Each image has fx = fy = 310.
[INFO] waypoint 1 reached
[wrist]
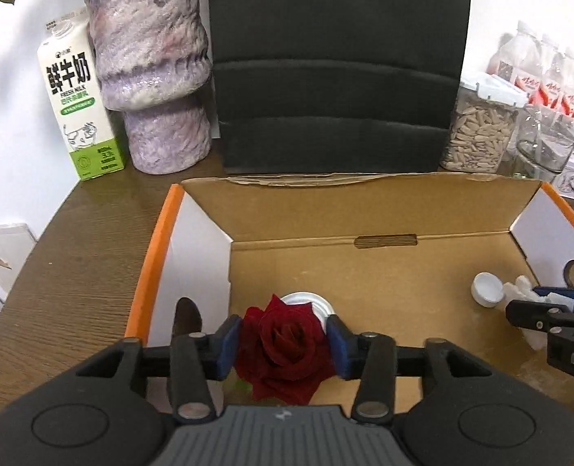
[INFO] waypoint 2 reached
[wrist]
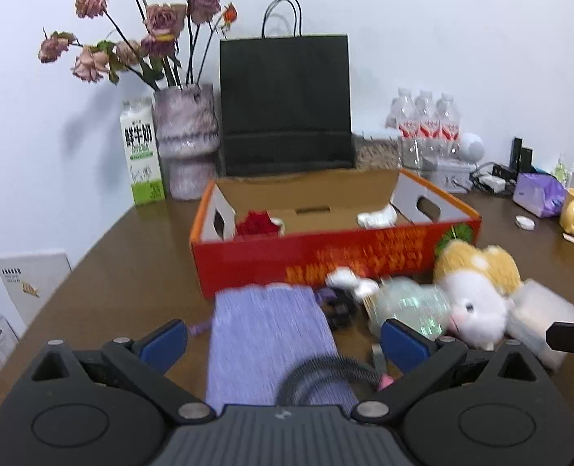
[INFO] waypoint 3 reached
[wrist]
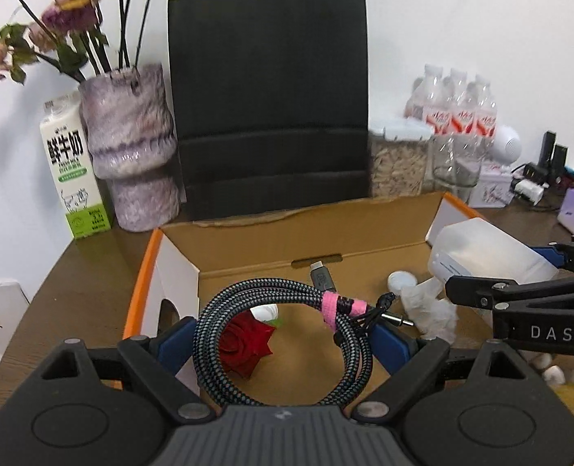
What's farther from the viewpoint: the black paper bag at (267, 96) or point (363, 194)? As for the black paper bag at (267, 96) and point (363, 194), the farther away is point (363, 194).
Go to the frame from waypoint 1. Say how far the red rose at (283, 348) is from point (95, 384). The distance from the red rose at (283, 348) to point (95, 384) is 10.1 centimetres.
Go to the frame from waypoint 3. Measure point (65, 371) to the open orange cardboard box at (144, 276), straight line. The direct distance between point (65, 371) and the open orange cardboard box at (144, 276) works out to 15.9 centimetres.
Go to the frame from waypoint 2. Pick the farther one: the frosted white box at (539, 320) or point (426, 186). Of the frosted white box at (539, 320) and point (426, 186), the camera is farther from point (426, 186).
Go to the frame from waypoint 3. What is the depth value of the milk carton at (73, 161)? The photo places the milk carton at (73, 161) at a depth of 37.4 centimetres.
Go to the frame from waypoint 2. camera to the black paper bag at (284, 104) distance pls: In camera coordinates, the black paper bag at (284, 104) has a depth of 56.4 centimetres.
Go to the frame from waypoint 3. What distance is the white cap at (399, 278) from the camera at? The estimated depth of the white cap at (399, 278) from the camera is 29.8 centimetres.
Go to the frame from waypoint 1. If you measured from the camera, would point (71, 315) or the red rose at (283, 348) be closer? Checking point (71, 315) against the red rose at (283, 348), the one with less depth is the red rose at (283, 348).
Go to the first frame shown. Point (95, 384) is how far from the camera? From where the picture was taken, point (95, 384) is about 5.8 centimetres away.
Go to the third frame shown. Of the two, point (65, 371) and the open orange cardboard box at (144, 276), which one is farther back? As for point (65, 371) and the open orange cardboard box at (144, 276), the farther away is the open orange cardboard box at (144, 276).
